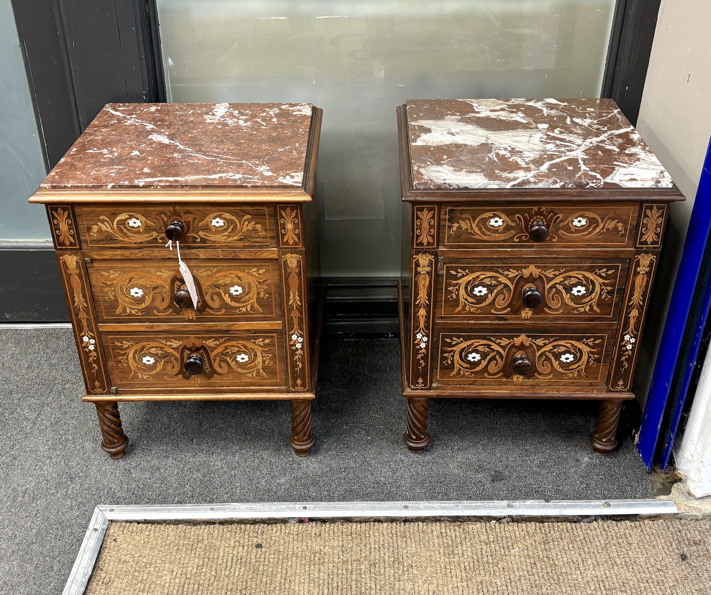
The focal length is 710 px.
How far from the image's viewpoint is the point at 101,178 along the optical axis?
1513 millimetres

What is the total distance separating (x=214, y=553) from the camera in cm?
163

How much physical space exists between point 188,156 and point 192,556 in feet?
2.99

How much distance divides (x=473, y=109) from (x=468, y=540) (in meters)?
1.07

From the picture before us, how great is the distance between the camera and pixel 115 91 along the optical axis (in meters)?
1.99

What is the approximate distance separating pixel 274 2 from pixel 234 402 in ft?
3.74

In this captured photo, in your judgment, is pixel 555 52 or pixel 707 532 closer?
pixel 707 532

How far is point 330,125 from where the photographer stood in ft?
6.98

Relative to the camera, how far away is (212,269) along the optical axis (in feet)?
5.22

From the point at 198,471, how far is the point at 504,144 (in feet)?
3.69

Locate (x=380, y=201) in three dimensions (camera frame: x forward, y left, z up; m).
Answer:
(2.23, -0.08, 0.30)

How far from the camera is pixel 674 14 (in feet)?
5.78

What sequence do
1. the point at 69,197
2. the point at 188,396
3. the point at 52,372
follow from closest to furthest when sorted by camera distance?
1. the point at 69,197
2. the point at 188,396
3. the point at 52,372

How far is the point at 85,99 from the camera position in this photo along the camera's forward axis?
2.00m

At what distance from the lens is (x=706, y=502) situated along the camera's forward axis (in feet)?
5.69

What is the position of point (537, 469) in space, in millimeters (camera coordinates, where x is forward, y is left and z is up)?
(1842, -473, -446)

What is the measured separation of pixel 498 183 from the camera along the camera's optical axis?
4.87 feet

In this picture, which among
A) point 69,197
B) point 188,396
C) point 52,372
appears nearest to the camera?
point 69,197

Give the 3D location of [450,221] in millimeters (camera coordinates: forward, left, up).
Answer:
(1533, -206, 164)

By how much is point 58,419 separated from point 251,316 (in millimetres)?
766

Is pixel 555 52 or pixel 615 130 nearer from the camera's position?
pixel 615 130

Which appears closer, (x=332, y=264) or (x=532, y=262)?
(x=532, y=262)

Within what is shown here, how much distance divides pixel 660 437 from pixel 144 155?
145 cm
